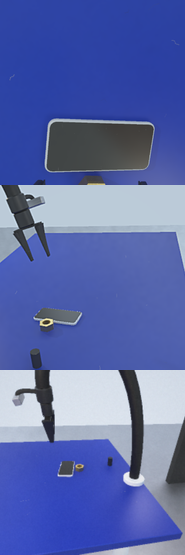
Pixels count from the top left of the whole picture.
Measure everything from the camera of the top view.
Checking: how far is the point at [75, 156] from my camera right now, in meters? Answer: Maybe 0.336 meters.
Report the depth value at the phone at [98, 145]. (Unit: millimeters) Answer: 340 millimeters.
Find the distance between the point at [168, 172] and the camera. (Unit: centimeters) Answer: About 38.3 centimeters.
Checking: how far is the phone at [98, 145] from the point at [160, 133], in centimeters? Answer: roughly 9.4 centimeters
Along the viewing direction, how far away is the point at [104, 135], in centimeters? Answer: Around 33.9 centimeters.
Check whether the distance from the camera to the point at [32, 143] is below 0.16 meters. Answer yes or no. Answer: No
